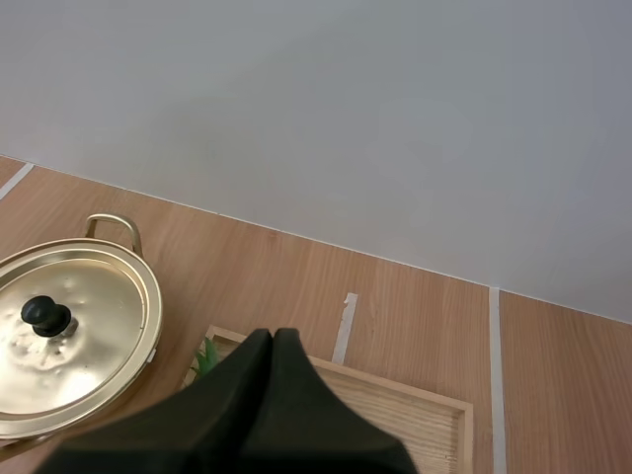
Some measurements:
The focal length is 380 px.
Distance of the point at (265,295) from the lens? Use centimeters. Digits only.
42.4

Estimate the distance from the camera to the pineapple @ (205,356). Use centimeters. Digits only.
31.9

I'd like to know which is nearer the camera: the point at (27,117) or the point at (331,70).
point at (331,70)

The point at (529,224) and the point at (166,275): which of them is farther from the lens?
point at (166,275)

Measure how far the point at (265,295) and the pineapple @ (205,356) are from each other. Use centimeters. Digits only.
11.6

